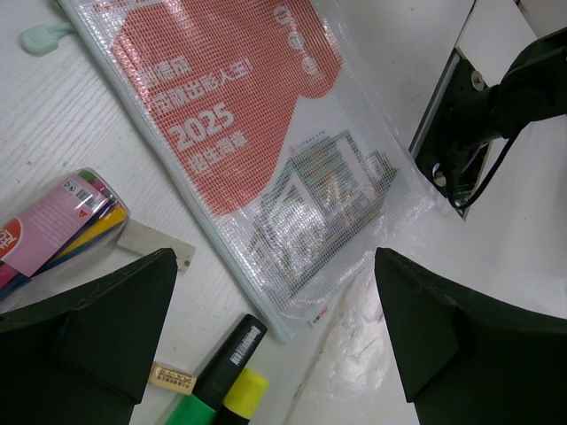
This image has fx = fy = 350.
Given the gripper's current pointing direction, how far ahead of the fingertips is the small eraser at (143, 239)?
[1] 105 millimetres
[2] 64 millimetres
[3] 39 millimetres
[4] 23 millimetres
2

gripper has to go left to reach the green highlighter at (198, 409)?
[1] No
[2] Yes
2

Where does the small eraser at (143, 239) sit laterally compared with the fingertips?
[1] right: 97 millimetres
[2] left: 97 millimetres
2

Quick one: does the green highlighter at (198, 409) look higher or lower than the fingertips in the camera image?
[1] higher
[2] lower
2

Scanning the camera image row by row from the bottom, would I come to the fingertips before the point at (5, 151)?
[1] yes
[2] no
1

